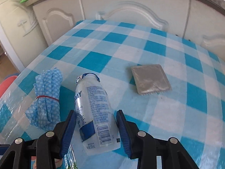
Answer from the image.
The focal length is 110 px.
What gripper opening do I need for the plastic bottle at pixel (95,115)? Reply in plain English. Something like 1.5 inches.
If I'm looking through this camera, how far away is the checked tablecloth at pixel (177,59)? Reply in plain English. It's roughly 8.2 inches from the lens.
